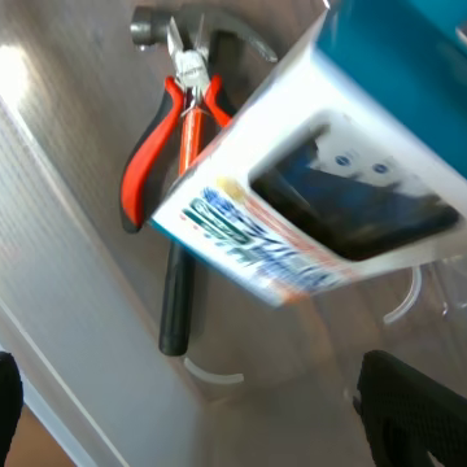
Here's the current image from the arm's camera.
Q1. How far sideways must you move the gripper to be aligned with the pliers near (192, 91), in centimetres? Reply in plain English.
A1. 0.4 centimetres to the right to line up with the pliers near (192, 91).

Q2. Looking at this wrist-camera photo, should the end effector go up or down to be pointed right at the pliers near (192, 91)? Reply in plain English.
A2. Go up to aim at the pliers near (192, 91).

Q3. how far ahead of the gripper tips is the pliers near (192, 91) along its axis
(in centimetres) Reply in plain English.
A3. Roughly 13.1 centimetres.

